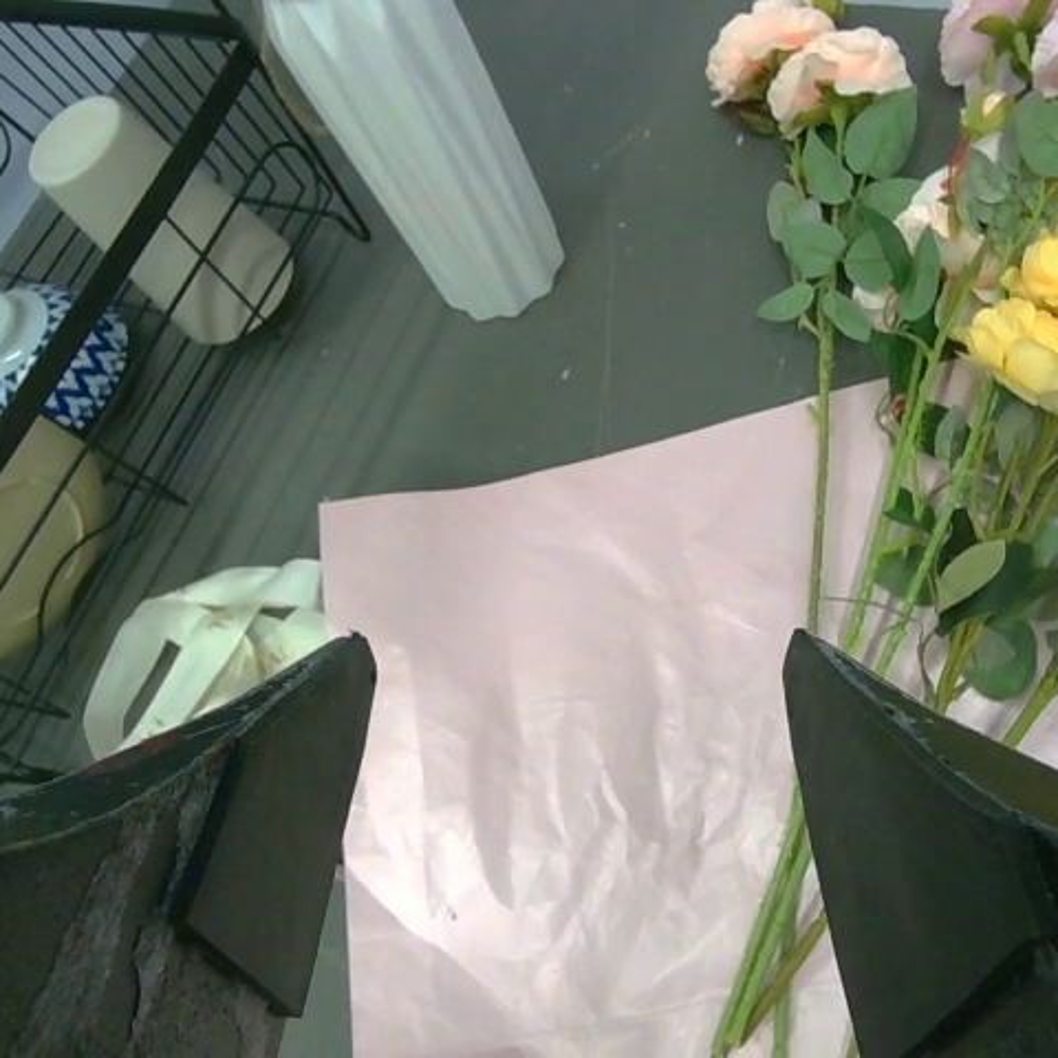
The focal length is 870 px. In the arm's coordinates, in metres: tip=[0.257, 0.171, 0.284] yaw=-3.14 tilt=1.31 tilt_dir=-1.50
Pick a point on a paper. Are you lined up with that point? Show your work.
Paper: pixel (567, 816)
Spot straight below the gripper: (741, 823)
Error right in the image ≈ -0.080 m
Error up in the image ≈ 0.005 m
Image right, in the arm's axes = (cos(yaw), sin(yaw)) = (cos(-3.14), sin(-3.14)) = (-1.000, -0.002)
Image up, in the arm's axes = (-sin(yaw), cos(yaw)) = (0.002, -1.000)
Move = error right × image right + error up × image up = -0.080 × (-1.000, -0.002) + 0.005 × (0.002, -1.000) = (0.080, -0.005) m
Target = tip + move = (0.257, 0.171) + (0.080, -0.005) = (0.337, 0.166) m
Distance to move = √(0.080² + (-0.005)²) = 0.080 m
Lined up (within 0.02 m)? 0.080 ≥ 0.02, so no
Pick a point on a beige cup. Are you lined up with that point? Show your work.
Beige cup: pixel (98, 155)
Spot straight below the gripper: (741, 823)
Error right in the image ≈ -0.288 m
Error up in the image ≈ 0.315 m
Image right, in the arm's axes = (cos(yaw), sin(yaw)) = (cos(-3.14), sin(-3.14)) = (-1.000, -0.002)
Image up, in the arm's axes = (-sin(yaw), cos(yaw)) = (0.002, -1.000)
Move = error right × image right + error up × image up = -0.288 × (-1.000, -0.002) + 0.315 × (0.002, -1.000) = (0.289, -0.314) m
Target = tip + move = (0.257, 0.171) + (0.289, -0.314) = (0.546, -0.143) m
Distance to move = √(0.289² + (-0.314)²) = 0.427 m
Lined up (within 0.02 m)? 0.427 ≥ 0.02, so no
